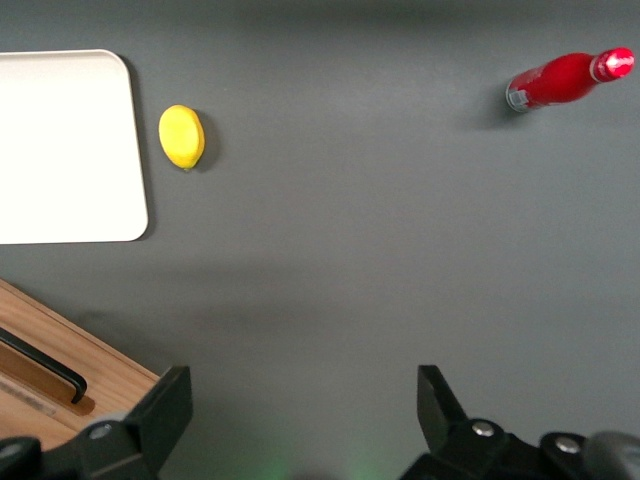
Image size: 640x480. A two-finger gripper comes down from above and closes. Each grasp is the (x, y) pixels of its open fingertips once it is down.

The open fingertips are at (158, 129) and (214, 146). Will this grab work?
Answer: Yes

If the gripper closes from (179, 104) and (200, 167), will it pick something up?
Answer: Yes

